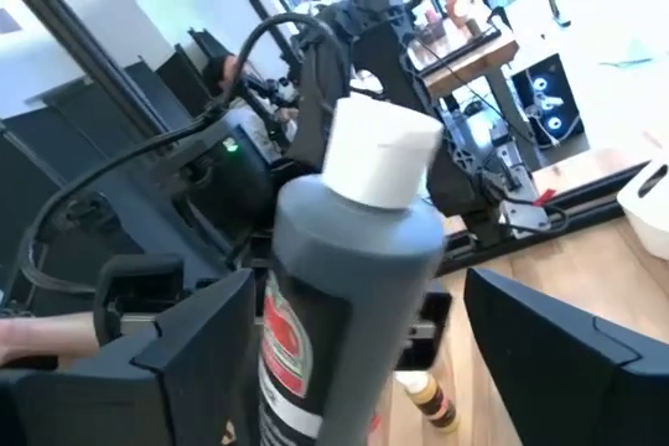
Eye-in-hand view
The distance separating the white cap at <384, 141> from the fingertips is 3.9cm.
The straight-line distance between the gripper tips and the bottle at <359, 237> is 1.5cm.
